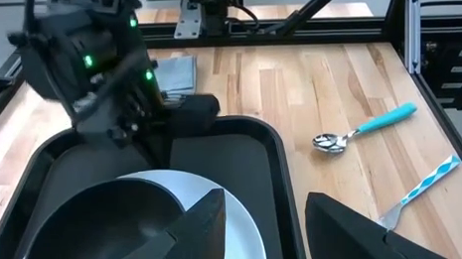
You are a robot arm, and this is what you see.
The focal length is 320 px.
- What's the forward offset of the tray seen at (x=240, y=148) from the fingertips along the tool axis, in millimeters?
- 346 millimeters.
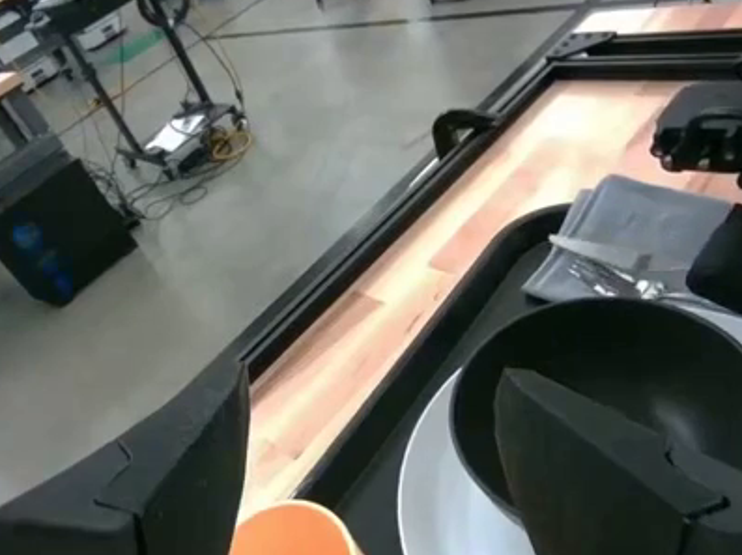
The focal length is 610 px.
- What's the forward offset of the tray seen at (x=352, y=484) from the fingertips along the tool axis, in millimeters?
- 249 millimeters.
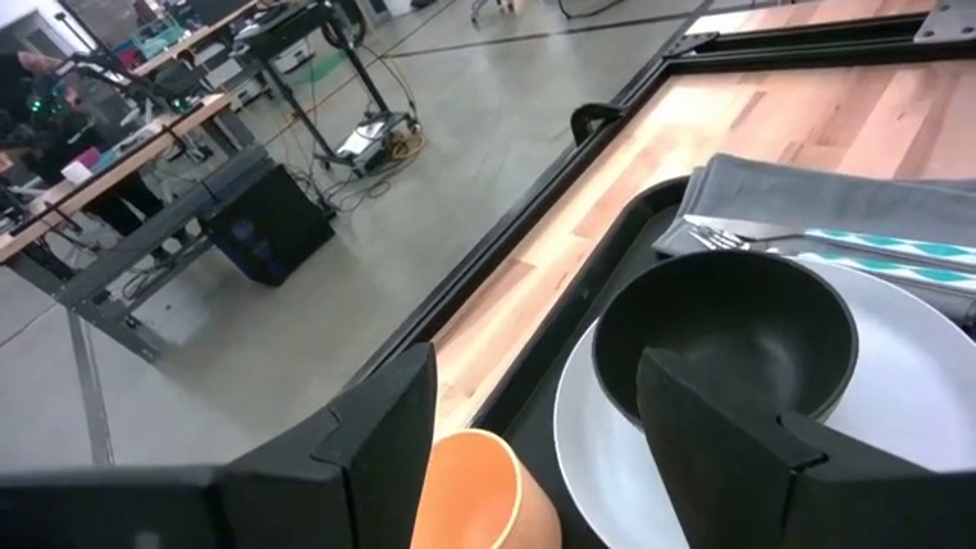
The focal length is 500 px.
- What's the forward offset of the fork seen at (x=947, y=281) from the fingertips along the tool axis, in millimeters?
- 213 millimeters.
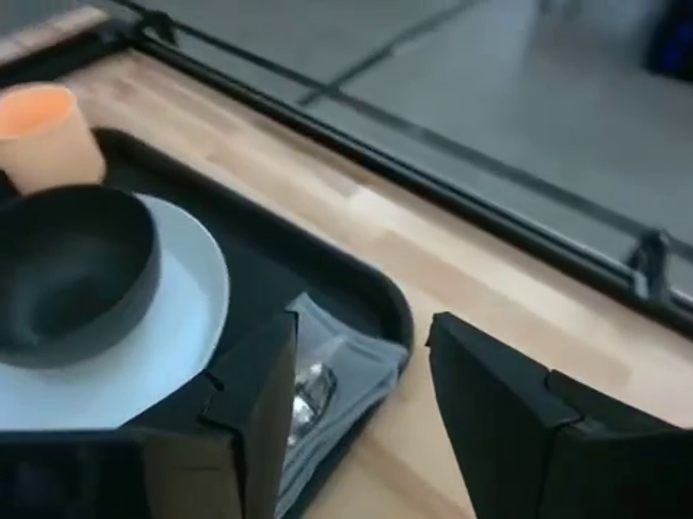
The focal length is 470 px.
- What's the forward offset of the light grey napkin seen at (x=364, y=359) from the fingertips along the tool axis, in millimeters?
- 182 millimeters.
